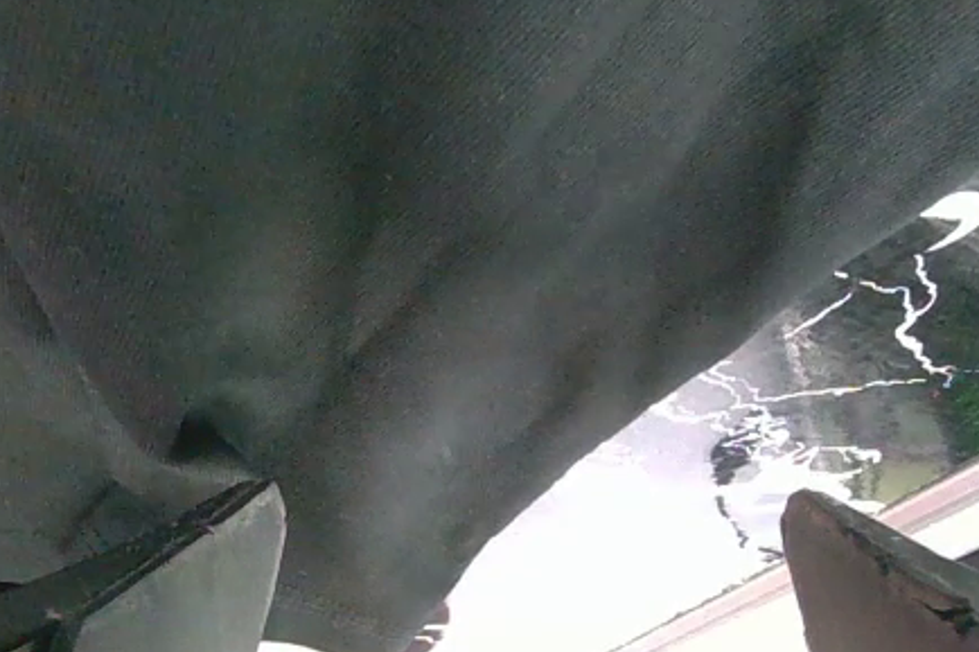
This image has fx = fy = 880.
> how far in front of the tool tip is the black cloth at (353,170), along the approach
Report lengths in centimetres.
Counting only the direction the gripper points, the black cloth at (353,170) is ahead of the jaw tips by 2.3 cm.
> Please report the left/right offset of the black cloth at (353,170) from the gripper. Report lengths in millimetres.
To line the gripper up with the black cloth at (353,170), it needs to move 26 mm left.
